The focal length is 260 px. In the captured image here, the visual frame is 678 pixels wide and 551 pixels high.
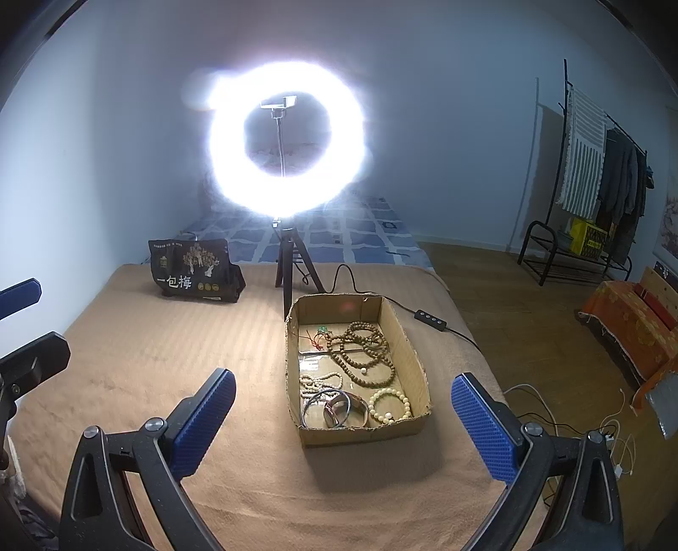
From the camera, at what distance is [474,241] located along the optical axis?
186.9cm

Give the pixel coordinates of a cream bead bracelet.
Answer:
(390, 405)

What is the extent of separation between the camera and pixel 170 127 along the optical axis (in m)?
0.745

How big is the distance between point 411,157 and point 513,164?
33.36 inches

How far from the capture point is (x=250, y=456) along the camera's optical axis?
27.1cm

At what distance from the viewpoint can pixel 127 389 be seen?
31.4 centimetres

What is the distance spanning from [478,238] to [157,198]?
6.948ft

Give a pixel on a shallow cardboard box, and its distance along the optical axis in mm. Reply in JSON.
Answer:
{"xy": [407, 352], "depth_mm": 379}

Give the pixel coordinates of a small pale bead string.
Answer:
(316, 382)

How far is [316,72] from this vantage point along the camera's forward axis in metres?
0.297

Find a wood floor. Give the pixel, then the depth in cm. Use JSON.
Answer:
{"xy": [530, 322], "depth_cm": 108.1}

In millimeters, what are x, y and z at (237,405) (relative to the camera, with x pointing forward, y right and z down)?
(334, -150, 162)

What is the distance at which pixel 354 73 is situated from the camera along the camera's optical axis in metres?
1.212

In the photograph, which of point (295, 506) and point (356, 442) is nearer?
point (295, 506)

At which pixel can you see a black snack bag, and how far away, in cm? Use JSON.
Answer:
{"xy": [193, 271], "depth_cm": 51.7}

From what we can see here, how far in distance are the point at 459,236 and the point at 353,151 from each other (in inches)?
68.96

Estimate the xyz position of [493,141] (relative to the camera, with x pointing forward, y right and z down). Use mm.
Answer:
(1415, 1107, -1113)

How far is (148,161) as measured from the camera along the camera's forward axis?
67.3cm

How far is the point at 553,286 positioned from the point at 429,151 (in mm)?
1310

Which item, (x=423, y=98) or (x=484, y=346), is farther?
(x=423, y=98)

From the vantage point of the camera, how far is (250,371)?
1.292 ft

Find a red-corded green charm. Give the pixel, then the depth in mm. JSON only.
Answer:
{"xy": [320, 333], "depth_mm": 471}

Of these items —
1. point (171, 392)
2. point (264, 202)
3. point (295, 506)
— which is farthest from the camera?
point (264, 202)
